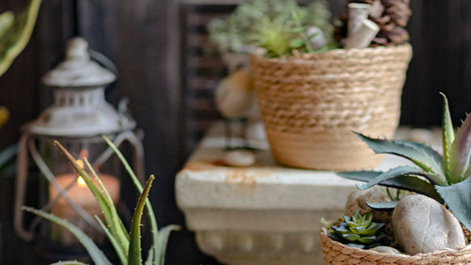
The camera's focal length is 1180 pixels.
Prompt: Measure the width of the white metal lantern from the image. In metres, please.
Response: Approx. 0.15 meters

Prompt: how big is the white metal lantern lengthwise
In metres, please.
Response: Approx. 0.25 meters

Prompt: Can the hand, opened 0.15 meters, get around the lit candle at <79, 199>? (yes/no)
Response: Yes

Prompt: How far from the camera would you say the white concrete pedestal is? In metres, please.
Response: Approx. 1.34 meters

Prompt: Q: distance between the white concrete pedestal at <280, 251> and the white metal lantern at <81, 140>? In metres, please.
Response: Approx. 0.28 meters

